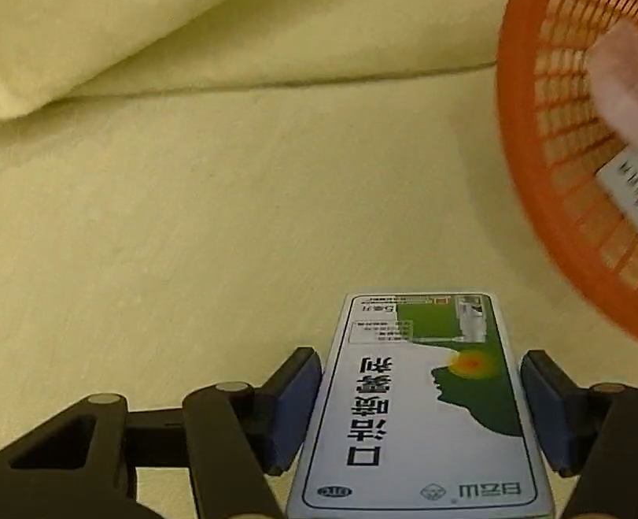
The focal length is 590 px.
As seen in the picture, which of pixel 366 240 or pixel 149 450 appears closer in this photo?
pixel 149 450

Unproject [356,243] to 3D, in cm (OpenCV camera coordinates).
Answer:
(1.9, -0.8, 30.0)

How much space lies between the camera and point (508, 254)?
0.30 metres

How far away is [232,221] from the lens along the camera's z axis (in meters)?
0.31

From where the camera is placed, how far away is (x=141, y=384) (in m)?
0.27

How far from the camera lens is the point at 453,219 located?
306 mm

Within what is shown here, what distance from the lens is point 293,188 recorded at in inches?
12.40

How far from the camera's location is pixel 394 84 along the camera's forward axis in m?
0.35

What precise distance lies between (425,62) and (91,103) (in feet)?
0.69

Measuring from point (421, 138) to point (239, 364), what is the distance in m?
0.16

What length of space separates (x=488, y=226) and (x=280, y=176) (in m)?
0.12

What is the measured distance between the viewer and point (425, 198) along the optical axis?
31.1cm

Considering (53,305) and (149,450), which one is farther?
(53,305)

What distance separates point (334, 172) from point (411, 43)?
93 mm

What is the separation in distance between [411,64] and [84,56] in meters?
0.19

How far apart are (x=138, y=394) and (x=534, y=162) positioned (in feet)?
0.68

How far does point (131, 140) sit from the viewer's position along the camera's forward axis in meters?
0.33

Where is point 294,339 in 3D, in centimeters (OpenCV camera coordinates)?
(-1.2, 3.8, 28.0)

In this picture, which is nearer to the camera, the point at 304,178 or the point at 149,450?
the point at 149,450

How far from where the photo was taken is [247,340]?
0.28 meters

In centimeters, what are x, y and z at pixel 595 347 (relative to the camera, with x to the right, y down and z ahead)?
(13.9, 4.7, 27.2)
